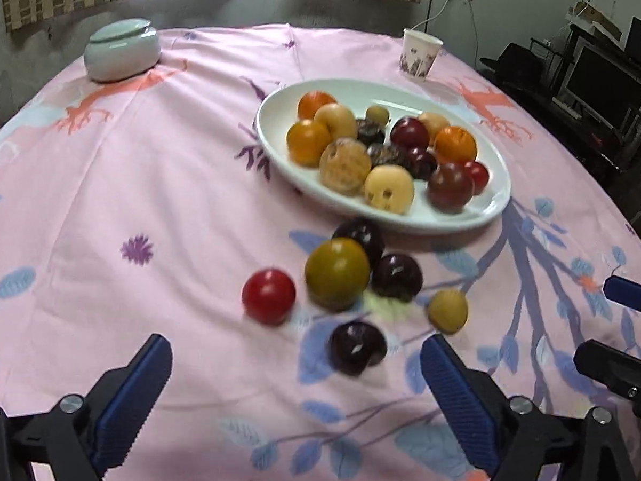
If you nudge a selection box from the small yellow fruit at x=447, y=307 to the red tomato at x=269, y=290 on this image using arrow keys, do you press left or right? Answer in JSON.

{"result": "left"}

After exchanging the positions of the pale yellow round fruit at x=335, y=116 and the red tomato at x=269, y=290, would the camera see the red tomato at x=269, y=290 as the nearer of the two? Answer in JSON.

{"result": "no"}

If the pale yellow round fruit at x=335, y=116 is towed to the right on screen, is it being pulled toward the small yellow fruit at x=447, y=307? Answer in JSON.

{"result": "yes"}

